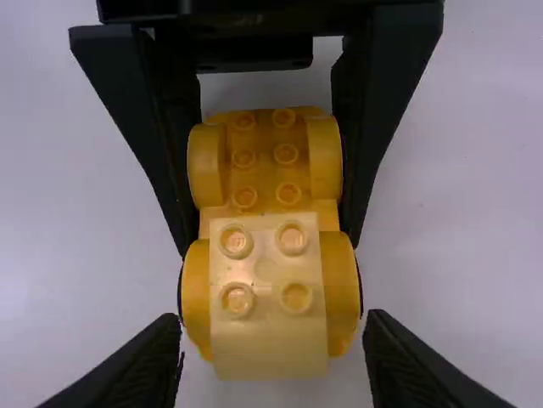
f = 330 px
The depth at the surface at (305, 133) is 125 mm.
Comparing how far the surface at (200, 322) and the surface at (431, 314) are from the camera, the farther is the surface at (431, 314).
From the lens, the surface at (117, 252) is about 145 mm away.
The z-distance from the camera to the surface at (456, 337) is 124 mm.
From the camera's viewpoint, the closer of the surface at (482, 155) and the surface at (302, 134) is the surface at (302, 134).
In the real scene, the surface at (117, 252) and the surface at (431, 314) are separated by 132 mm, point to point.
